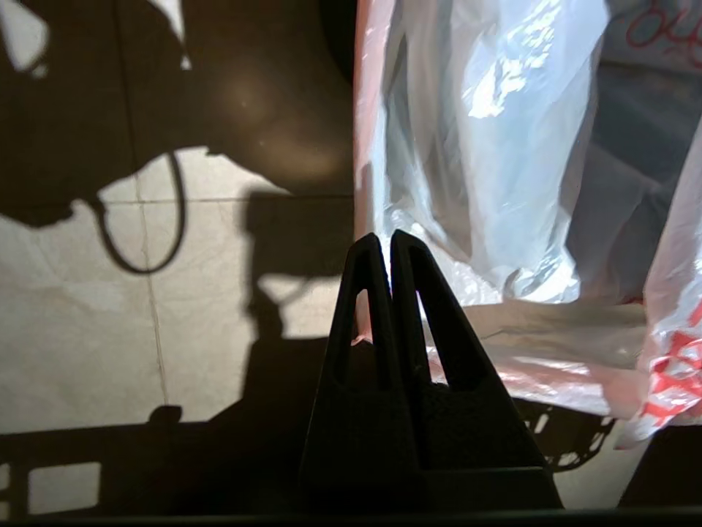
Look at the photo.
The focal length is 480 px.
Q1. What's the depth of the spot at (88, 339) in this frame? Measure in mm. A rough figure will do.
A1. 441

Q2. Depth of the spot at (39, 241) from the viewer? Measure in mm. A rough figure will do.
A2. 389

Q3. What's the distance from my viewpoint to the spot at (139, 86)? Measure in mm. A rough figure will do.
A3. 362

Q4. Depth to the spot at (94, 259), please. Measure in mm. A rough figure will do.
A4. 410

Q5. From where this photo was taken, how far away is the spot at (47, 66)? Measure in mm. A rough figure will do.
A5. 338

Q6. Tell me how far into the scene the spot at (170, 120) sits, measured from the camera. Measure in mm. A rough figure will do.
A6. 379

